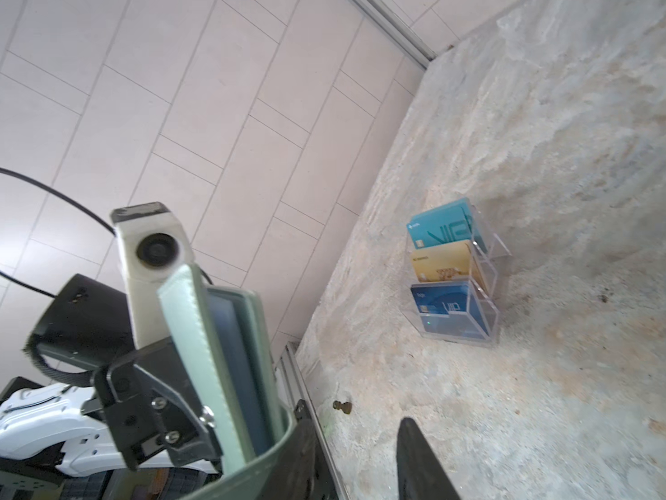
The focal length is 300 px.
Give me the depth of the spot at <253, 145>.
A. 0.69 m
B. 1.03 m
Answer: A
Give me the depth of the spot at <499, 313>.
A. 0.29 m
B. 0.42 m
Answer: A
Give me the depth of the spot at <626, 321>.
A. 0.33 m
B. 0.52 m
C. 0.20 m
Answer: C
